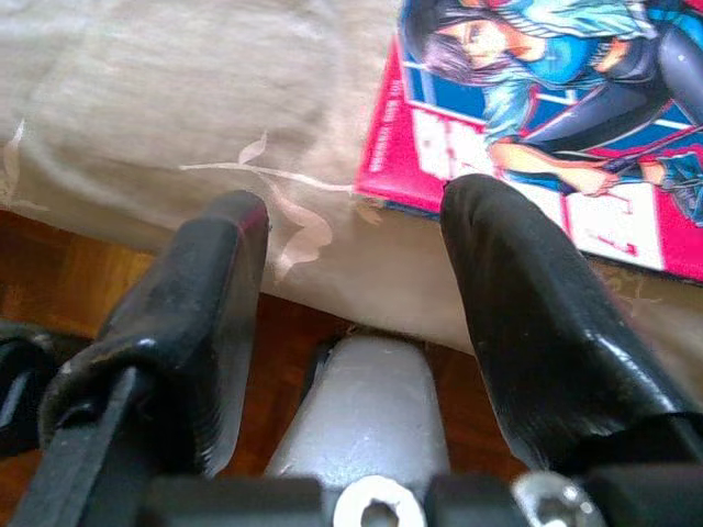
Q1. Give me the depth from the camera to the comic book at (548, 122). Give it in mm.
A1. The comic book at (548, 122) sits about 204 mm away.

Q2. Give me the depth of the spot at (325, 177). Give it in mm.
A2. The spot at (325, 177) sits about 226 mm away.

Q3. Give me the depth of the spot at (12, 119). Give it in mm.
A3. The spot at (12, 119) sits about 245 mm away.

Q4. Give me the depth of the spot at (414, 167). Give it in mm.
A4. The spot at (414, 167) sits about 211 mm away.

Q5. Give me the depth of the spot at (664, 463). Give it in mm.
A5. The spot at (664, 463) sits about 55 mm away.

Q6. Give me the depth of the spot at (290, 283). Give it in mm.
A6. The spot at (290, 283) sits about 250 mm away.

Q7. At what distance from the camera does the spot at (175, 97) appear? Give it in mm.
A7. Maybe 228 mm.

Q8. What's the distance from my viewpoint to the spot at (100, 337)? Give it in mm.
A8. Maybe 61 mm.

